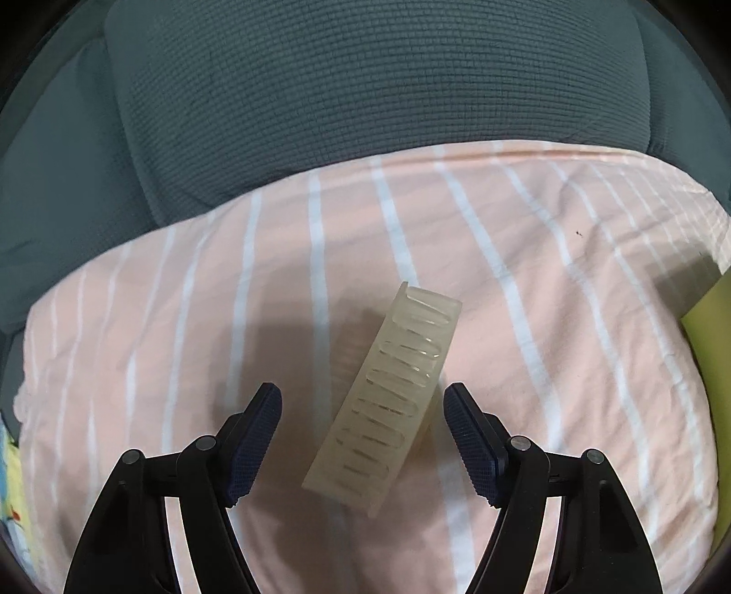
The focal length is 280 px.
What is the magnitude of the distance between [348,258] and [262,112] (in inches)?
6.12

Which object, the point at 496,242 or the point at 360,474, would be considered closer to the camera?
the point at 360,474

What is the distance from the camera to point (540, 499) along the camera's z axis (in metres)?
0.044

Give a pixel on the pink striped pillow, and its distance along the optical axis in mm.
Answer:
(526,256), 162 mm

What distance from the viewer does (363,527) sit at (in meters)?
0.104

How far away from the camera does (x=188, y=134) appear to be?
0.607 ft

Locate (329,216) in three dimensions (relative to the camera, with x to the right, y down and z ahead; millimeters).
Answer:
(-27, -76, 214)

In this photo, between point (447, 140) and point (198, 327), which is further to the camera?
point (447, 140)

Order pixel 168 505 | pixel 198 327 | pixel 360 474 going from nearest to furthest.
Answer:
pixel 360 474 → pixel 168 505 → pixel 198 327

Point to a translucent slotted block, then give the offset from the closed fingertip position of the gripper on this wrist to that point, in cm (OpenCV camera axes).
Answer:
[389,400], offset (0.8, -0.5, -3.3)

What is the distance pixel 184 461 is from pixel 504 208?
238 millimetres

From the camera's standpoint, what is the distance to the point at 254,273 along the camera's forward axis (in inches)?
7.81

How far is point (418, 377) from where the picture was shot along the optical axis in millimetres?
98

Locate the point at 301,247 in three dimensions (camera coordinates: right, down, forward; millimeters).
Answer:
(-46, -49, 203)

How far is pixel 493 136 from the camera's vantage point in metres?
0.209

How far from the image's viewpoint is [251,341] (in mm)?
169

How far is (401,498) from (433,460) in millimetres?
24

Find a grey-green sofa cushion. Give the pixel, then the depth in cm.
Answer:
[366, 92], 18.0 cm

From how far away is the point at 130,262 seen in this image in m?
0.222

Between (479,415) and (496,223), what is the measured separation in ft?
0.495
